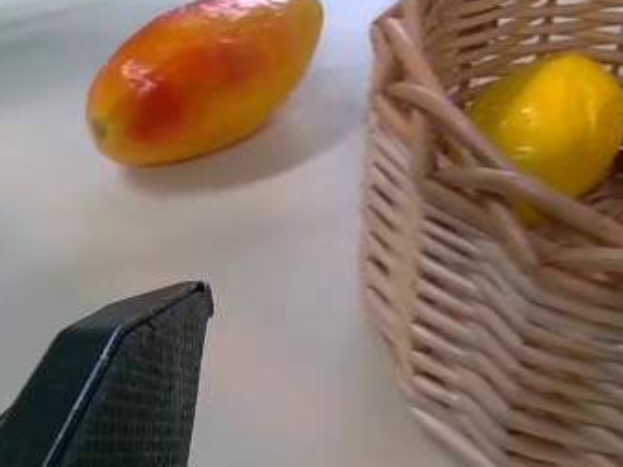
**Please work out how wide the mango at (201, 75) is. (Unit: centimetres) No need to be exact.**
Around 6 centimeters.

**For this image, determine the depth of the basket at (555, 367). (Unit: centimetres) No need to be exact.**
Around 16 centimeters.

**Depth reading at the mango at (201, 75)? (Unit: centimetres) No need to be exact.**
Around 28 centimeters.

